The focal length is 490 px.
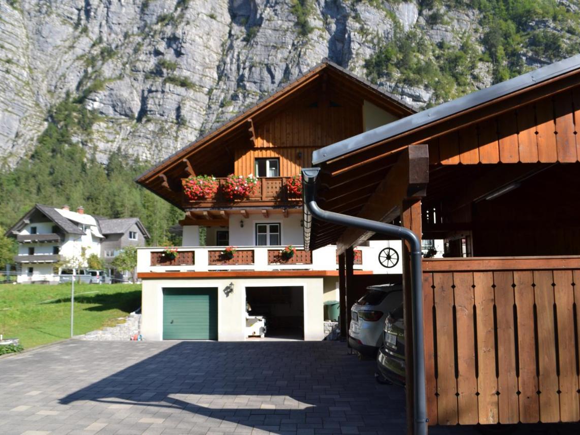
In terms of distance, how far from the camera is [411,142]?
4852 millimetres

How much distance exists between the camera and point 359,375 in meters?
9.78

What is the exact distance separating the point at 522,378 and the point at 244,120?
1764 centimetres

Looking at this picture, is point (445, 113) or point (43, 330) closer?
point (445, 113)

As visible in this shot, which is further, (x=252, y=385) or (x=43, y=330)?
(x=43, y=330)

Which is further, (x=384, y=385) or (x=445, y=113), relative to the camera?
(x=384, y=385)

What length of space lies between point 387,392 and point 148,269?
544 inches

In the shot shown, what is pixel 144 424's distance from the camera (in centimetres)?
679

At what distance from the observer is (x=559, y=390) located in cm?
485

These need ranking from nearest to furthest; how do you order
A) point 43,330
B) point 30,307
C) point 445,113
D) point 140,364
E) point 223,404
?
point 445,113 < point 223,404 < point 140,364 < point 43,330 < point 30,307

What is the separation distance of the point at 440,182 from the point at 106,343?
12.5 m

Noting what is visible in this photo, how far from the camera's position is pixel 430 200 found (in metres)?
9.89

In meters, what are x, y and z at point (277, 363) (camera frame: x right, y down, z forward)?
(-0.30, 3.43, 11.51)

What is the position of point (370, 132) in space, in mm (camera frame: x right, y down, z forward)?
(788, -829, 4813)

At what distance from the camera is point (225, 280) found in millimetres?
19623

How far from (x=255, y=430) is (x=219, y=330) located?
13152 millimetres

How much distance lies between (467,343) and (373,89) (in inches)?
656

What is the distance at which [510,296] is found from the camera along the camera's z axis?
4894mm

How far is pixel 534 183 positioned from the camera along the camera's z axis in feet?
27.1

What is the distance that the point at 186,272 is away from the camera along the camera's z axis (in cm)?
1964

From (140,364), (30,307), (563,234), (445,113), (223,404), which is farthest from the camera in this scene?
(30,307)

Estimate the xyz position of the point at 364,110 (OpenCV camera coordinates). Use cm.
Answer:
(325, -464, 2130)

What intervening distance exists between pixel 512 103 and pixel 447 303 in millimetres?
2053
